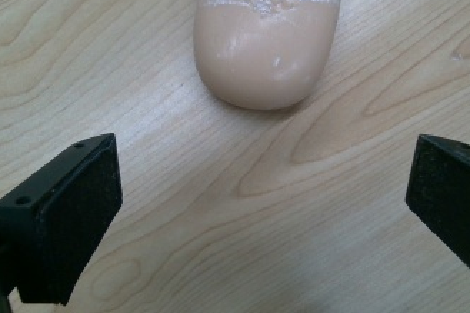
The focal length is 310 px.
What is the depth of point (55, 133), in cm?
14.5
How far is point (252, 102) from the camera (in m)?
0.125
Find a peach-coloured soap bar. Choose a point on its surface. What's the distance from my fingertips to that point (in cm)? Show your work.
Where the fingertips would meet: pixel (258, 162), depth ≈ 11.4 cm
Peach-coloured soap bar: pixel (265, 43), depth ≈ 11.7 cm
Forward = object depth - fingertip depth = 11.7 - 11.4 = 0.3 cm
Right of the fingertips ≈ 0.3 cm
Down from the fingertips ≈ -4.5 cm
Distance = √(forward² + right² + down²) = √(0.3² + 0.3² + (-4.5)²) = 4.5 cm
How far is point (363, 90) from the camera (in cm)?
14.2
